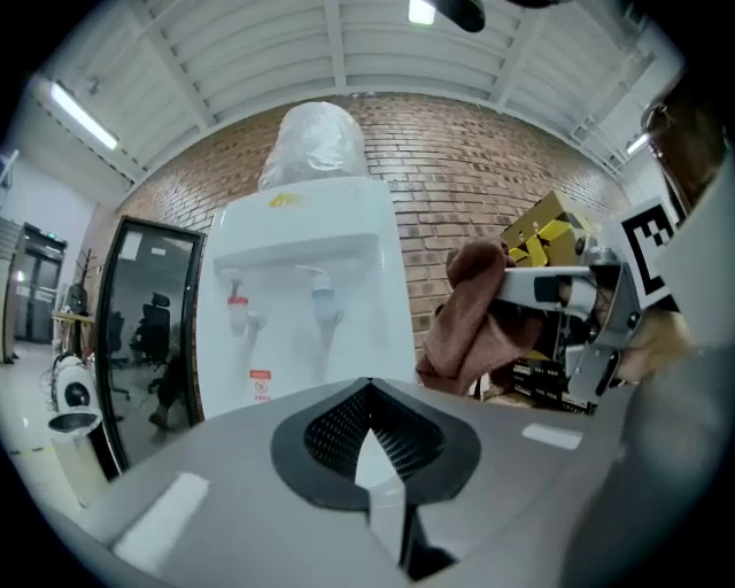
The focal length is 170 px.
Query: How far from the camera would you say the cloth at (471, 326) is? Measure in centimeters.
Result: 12.9 cm
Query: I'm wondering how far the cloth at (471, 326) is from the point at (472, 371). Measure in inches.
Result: 1.4 in
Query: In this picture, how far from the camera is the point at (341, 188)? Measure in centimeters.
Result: 22.1 cm
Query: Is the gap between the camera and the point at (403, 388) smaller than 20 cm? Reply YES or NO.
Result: YES
